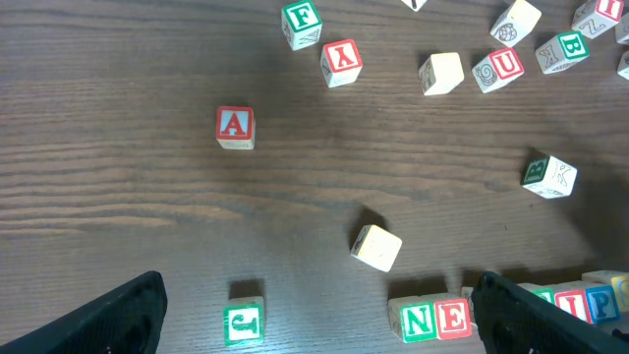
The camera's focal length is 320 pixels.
Would swinging the camera right bring the pale block @ (442, 75) closer to the middle of the image? Answer: Yes.
Does moving the cube @ (341, 62) a short way to the right in the image take it farther from the pale block @ (442, 75)? Answer: No.
